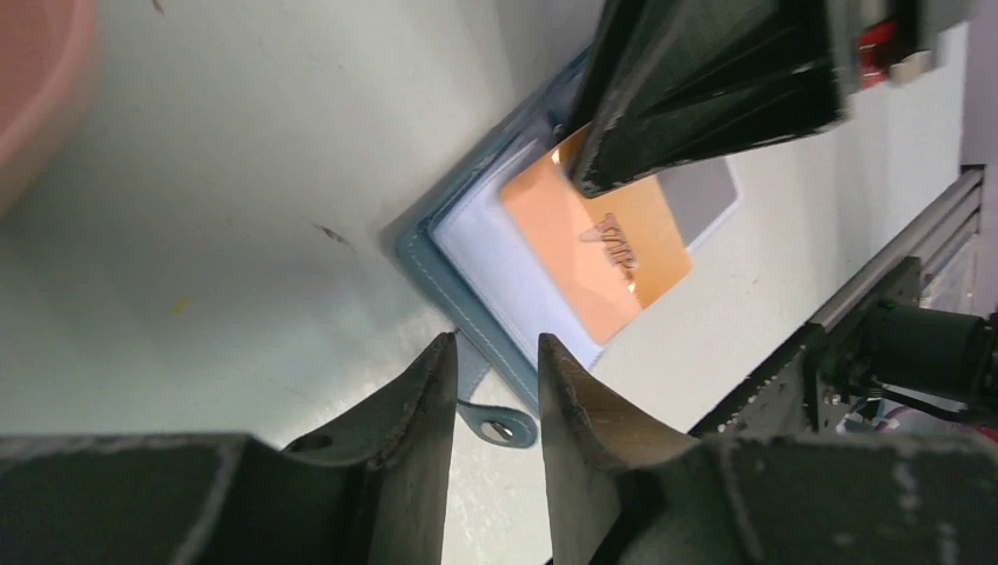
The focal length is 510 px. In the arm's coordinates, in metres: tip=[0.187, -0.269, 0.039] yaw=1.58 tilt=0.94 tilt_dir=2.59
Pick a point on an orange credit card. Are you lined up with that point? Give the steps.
Orange credit card: at (604, 240)
Going straight down, the gripper lands at: (444, 326)
Error right in the picture ≈ 0.063 m
Error up in the picture ≈ 0.027 m
Picture right, in the arm's axes = (cos(yaw), sin(yaw)) = (cos(1.58), sin(1.58)) = (-0.009, 1.000)
Picture up, in the arm's axes = (-sin(yaw), cos(yaw)) = (-1.000, -0.009)
Move = error right · picture right + error up · picture up = 0.063 · (-0.009, 1.000) + 0.027 · (-1.000, -0.009) = (-0.028, 0.063) m
New position = tip + move = (0.187, -0.269) + (-0.028, 0.063) = (0.159, -0.206) m
Length of the move = √((-0.028)² + 0.063²) = 0.069 m
Lined up (within 0.02 m)? 0.069 ≥ 0.02, so no
